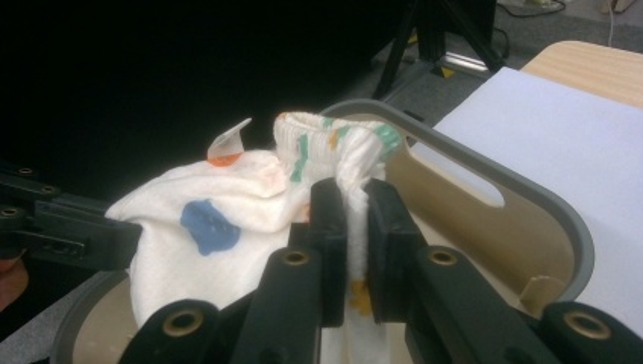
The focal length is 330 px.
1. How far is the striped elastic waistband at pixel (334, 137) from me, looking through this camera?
About 113mm
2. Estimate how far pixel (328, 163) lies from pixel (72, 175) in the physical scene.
About 997mm
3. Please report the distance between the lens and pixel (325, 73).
About 1285mm
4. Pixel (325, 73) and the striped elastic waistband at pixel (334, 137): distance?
About 1240mm
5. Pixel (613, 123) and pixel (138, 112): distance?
About 977mm
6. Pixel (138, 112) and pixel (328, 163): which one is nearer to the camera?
Pixel (328, 163)
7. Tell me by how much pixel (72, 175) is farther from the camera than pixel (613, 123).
About 588mm
